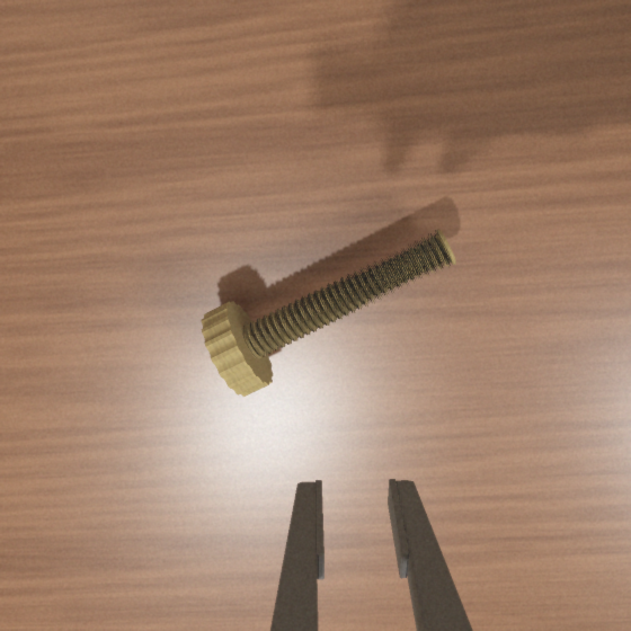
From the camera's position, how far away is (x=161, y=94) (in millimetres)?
242

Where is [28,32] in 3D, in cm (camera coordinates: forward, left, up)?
(23.9, 11.5, 11.4)

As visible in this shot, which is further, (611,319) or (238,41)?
(611,319)

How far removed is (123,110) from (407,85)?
116 millimetres

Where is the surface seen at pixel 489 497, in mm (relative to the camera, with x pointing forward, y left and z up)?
(280, -82, -86)

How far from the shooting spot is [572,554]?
0.285 meters

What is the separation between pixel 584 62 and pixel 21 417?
289 millimetres

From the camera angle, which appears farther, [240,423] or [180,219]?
[240,423]

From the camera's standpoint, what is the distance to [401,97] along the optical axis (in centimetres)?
23.8

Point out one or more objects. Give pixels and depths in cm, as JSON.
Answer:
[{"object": "bolt", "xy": [270, 332], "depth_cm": 23.8}]

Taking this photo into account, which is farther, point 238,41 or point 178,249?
point 178,249

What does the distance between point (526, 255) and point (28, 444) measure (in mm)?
245

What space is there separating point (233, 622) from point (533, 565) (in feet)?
0.501

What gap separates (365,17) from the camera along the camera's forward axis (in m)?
0.231

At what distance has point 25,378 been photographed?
0.909ft

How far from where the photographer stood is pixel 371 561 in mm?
292

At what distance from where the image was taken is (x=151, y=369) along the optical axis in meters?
0.273

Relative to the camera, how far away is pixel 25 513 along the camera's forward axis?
295 mm
